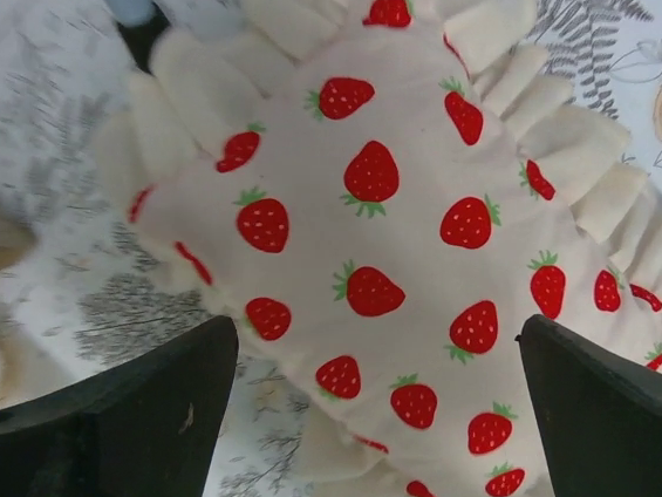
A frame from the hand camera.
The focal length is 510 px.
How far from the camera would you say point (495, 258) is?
155 millimetres from the camera.
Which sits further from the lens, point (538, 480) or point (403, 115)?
The more distant is point (538, 480).
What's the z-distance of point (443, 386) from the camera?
162 millimetres from the camera.
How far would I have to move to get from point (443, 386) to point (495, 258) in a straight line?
roughly 45 millimetres
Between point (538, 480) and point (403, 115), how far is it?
It comes to 143 millimetres.
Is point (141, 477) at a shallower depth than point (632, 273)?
Yes.
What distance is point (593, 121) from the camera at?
Its depth is about 189 millimetres.
